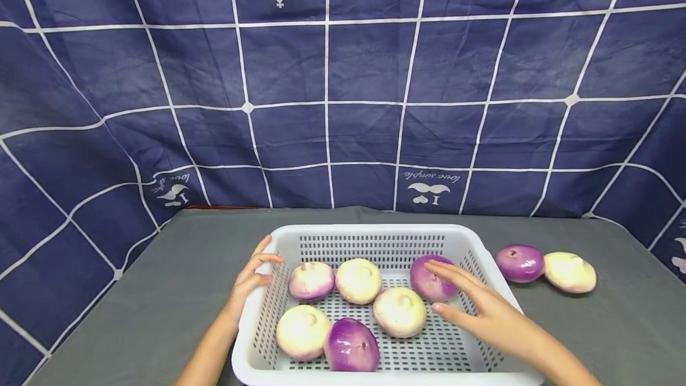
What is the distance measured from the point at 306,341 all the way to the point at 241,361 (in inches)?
3.71

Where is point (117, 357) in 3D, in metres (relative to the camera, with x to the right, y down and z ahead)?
(-0.325, 0.261, 0.457)

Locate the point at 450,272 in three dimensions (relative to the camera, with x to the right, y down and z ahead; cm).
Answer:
(12.9, 10.5, 38.4)

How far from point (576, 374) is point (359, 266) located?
0.949 ft

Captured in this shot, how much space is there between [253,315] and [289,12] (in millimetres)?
515

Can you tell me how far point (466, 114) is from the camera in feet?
1.919

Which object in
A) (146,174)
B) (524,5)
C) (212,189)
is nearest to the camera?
(524,5)

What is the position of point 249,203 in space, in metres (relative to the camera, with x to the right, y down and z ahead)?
(-0.230, 0.029, 0.764)

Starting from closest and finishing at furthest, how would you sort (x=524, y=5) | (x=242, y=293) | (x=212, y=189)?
(x=242, y=293) → (x=524, y=5) → (x=212, y=189)

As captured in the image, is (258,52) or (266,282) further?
(258,52)

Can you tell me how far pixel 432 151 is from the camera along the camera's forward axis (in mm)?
644

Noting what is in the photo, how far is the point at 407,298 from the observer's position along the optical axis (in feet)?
1.507

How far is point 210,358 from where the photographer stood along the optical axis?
0.392 metres

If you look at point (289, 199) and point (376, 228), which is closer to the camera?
point (376, 228)

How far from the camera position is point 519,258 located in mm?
539

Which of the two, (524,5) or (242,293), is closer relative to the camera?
(242,293)

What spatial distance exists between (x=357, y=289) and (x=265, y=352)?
0.522 ft

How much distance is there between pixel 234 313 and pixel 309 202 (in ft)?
1.231

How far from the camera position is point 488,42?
0.515 metres

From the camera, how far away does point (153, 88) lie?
55.7 cm

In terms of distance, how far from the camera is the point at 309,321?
433mm

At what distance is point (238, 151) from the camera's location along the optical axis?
65.2 cm

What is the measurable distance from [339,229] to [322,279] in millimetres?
97
